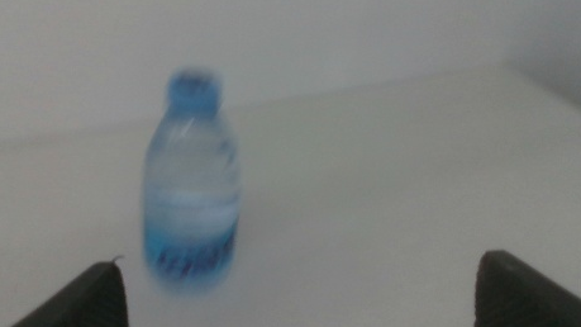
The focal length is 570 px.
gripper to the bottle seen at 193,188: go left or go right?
left
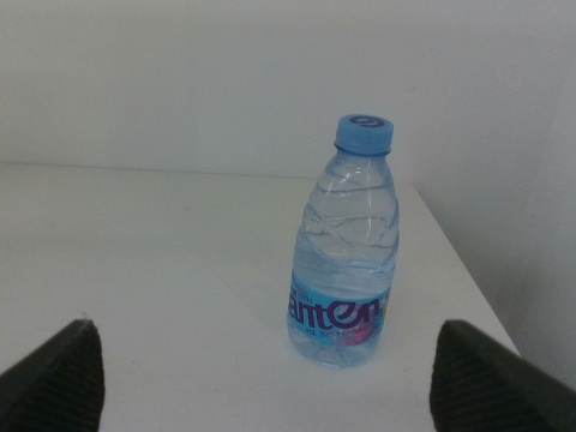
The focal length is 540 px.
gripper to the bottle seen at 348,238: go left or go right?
right
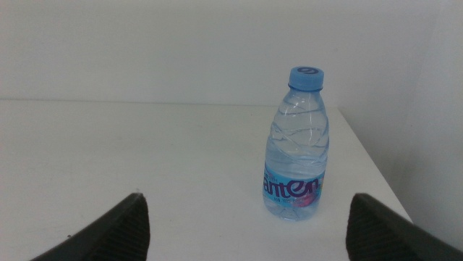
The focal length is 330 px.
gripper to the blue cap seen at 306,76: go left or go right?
right
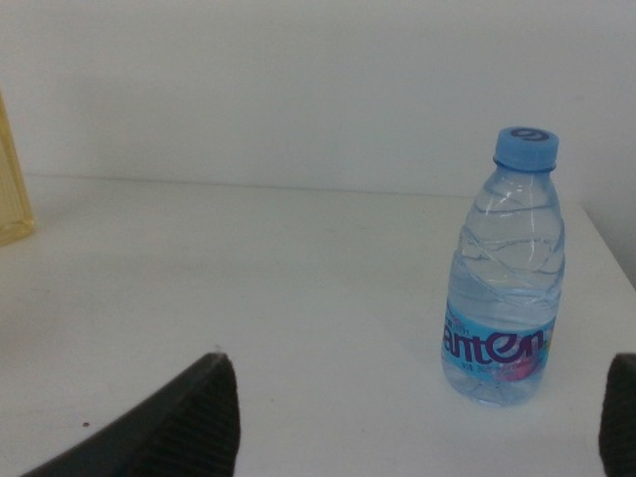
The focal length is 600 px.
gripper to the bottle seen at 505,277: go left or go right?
right
